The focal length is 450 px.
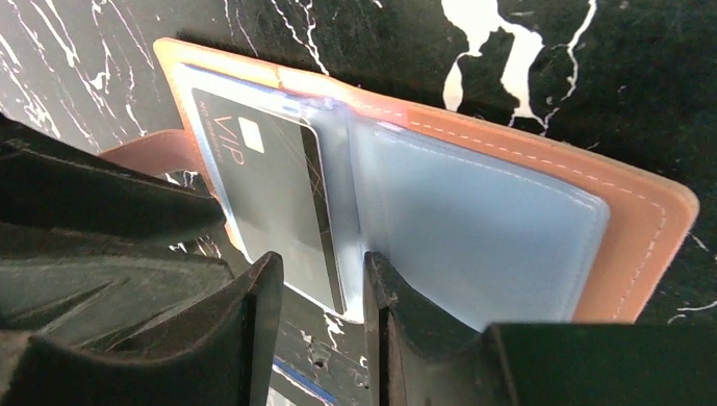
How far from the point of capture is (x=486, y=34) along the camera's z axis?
8.9 centimetres

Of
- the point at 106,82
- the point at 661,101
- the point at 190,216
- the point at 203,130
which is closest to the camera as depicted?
the point at 661,101

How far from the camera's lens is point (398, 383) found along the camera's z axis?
7.3 cm

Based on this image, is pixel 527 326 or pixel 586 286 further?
pixel 586 286

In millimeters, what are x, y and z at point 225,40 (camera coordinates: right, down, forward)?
(-41, -50, 137)

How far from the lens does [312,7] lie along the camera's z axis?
0.363ft

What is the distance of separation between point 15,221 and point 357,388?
181mm

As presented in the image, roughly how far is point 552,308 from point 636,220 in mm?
32

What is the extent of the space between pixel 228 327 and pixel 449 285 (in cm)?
6.7

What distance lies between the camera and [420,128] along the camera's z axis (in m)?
0.107

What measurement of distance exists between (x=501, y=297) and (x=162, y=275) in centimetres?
10.3

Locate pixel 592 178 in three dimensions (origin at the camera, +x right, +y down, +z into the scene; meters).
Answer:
(0.045, -0.005, 0.088)

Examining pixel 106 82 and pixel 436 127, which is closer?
pixel 436 127

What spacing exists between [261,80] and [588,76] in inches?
3.38

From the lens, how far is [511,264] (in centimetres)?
10.9

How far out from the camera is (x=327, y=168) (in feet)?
0.419

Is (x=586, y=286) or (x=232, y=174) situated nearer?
(x=586, y=286)

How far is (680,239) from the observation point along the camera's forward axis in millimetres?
84

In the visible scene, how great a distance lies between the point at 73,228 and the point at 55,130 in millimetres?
191

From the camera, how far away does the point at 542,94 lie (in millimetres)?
90

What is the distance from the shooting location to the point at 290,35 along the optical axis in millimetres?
120

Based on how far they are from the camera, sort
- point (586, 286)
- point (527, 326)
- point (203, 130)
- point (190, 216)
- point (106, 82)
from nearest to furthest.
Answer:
1. point (527, 326)
2. point (586, 286)
3. point (203, 130)
4. point (190, 216)
5. point (106, 82)

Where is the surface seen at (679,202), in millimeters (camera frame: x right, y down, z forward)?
(56, 0, 80)
